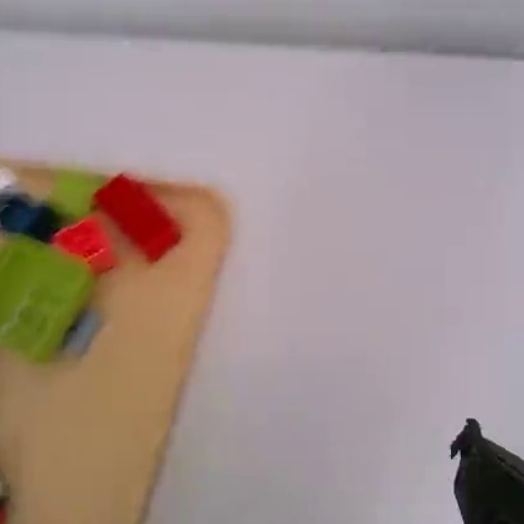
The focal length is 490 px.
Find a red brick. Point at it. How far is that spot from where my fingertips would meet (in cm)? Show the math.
Where the fingertips would meet: at (221, 466), depth ≈ 9.5 cm
Red brick: at (140, 217), depth ≈ 32.8 cm
Ahead = object depth − fingertip depth = 32.8 − 9.5 = 23.3 cm
Right of the fingertips ≈ -5.3 cm
Down from the fingertips ≈ -8.4 cm
Straight-line distance = √(ahead² + right² + down²) = √(23.3² + (-5.3)² + (-8.4)²) = 25.3 cm
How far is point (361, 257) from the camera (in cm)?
31.7
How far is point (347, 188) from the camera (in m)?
0.341
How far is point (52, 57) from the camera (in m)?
0.459
